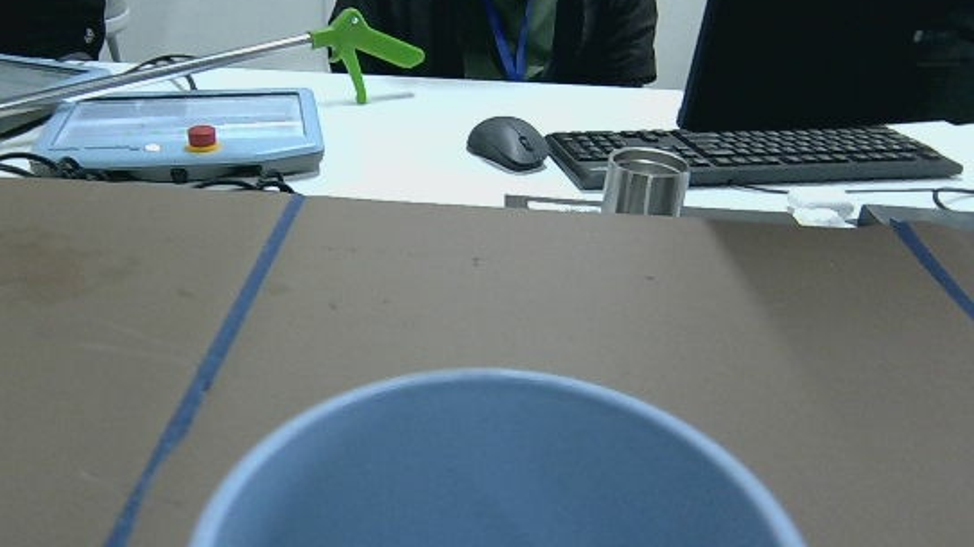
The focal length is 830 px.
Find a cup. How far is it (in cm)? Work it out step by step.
Position in the image: (644, 183)
Edges: (605, 178), (687, 183)
Span in the image = √((687 - 605)² + (183 - 178)²) = 82 px
Physical span ≈ 5.6 cm
Distance from the camera = focal length · physical span / span in the image = 830 · 5.6 / 82 = 56.7 cm
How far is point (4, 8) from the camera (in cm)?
150.8
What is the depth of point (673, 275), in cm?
48.9
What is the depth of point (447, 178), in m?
0.884
